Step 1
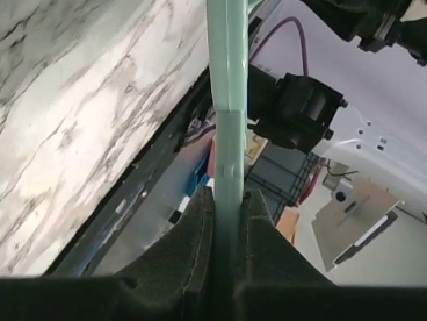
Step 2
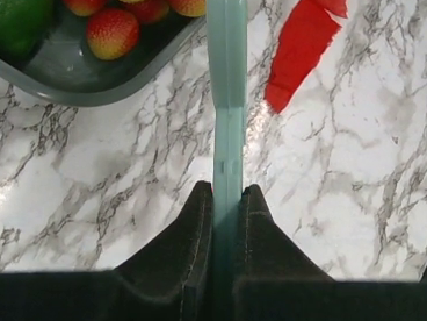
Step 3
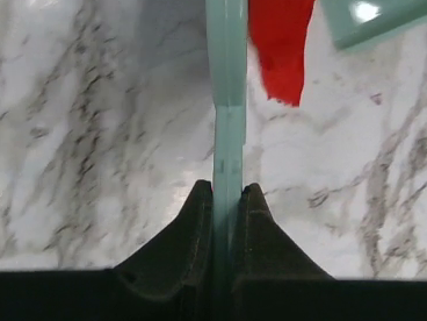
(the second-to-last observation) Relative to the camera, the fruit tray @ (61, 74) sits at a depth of 34 cm.
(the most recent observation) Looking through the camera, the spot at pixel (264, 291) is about 4 cm away.
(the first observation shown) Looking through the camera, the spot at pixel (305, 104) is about 53 cm away.
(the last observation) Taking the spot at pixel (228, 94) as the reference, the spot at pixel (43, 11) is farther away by 7 cm.
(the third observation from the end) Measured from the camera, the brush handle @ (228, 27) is 11 cm away.
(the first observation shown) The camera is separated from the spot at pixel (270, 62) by 90 cm.
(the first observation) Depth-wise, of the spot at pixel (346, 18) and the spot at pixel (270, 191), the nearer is the spot at pixel (346, 18).
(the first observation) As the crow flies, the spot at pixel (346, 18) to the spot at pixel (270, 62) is 56 cm.
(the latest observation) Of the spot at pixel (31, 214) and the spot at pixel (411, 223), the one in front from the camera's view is the spot at pixel (31, 214).
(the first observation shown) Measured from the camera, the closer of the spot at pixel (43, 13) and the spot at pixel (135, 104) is the spot at pixel (43, 13).
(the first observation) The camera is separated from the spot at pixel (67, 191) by 28 cm.
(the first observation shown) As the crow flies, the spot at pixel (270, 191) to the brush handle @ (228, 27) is 269 cm.
